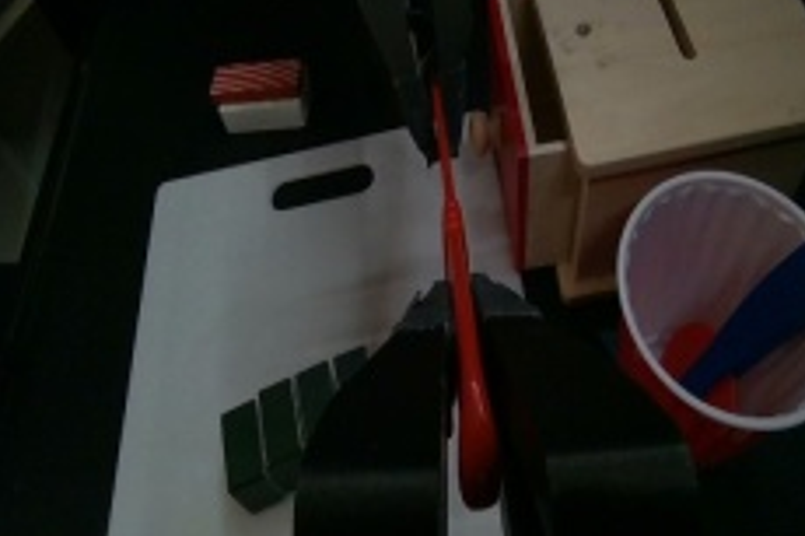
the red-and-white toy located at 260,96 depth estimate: 43.3 centimetres
